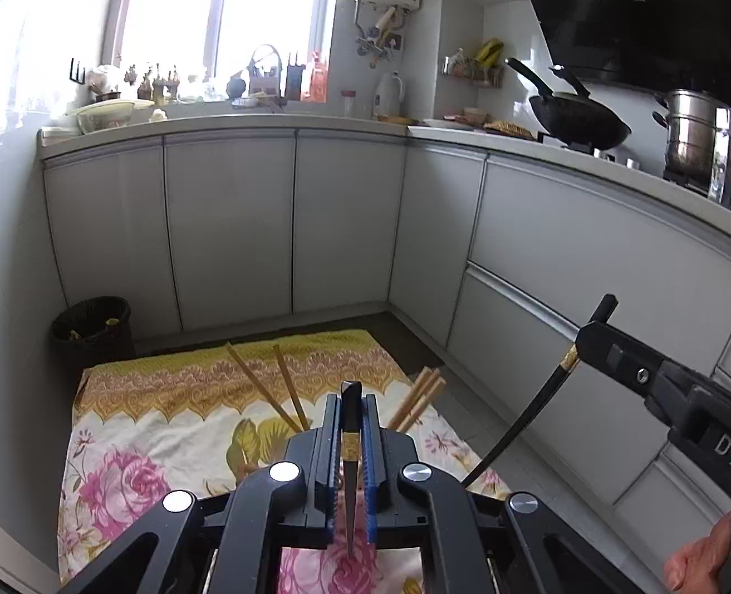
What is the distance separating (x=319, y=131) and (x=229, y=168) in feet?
0.991

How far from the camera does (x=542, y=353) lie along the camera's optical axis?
30.09 inches

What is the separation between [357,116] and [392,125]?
19.67 inches

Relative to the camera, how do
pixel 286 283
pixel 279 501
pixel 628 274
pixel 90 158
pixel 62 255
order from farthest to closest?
pixel 286 283, pixel 62 255, pixel 90 158, pixel 628 274, pixel 279 501

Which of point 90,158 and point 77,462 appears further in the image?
point 90,158

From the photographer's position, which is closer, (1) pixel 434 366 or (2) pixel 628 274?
(2) pixel 628 274

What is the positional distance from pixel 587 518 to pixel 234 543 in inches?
38.60

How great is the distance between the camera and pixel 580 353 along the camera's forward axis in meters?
0.131

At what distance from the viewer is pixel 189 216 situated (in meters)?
0.907

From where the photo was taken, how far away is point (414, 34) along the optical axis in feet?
4.267

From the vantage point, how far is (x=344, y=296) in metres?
1.311

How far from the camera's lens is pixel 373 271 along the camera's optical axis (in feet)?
4.330

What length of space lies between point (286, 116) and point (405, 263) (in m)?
0.668

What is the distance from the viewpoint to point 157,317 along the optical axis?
98.2 centimetres

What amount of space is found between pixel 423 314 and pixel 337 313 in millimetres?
339

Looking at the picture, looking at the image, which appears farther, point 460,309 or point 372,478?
point 460,309

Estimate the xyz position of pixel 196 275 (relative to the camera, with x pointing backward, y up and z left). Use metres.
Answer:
(-0.995, 0.074, 0.532)

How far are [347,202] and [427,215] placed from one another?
0.271m

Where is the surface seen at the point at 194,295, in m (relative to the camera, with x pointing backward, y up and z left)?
(-1.019, 0.011, 0.555)

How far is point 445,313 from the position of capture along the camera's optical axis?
3.606 ft

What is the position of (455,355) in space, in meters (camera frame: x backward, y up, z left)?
(-1.080, -0.187, -0.292)

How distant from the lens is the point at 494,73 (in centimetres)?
122.8

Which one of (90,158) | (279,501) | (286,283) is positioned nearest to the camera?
(279,501)
